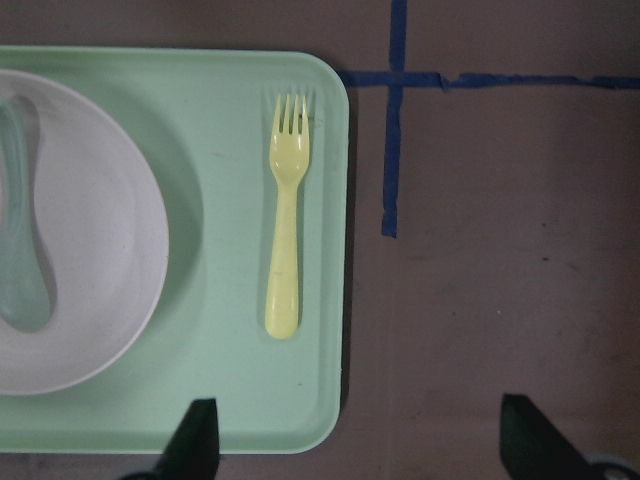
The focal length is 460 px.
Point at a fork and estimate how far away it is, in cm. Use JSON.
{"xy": [290, 132], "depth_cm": 29.8}
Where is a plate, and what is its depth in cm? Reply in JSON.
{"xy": [101, 230], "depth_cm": 29.8}
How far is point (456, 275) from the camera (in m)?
0.313
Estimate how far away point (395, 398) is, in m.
0.325
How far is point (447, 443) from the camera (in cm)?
33.2
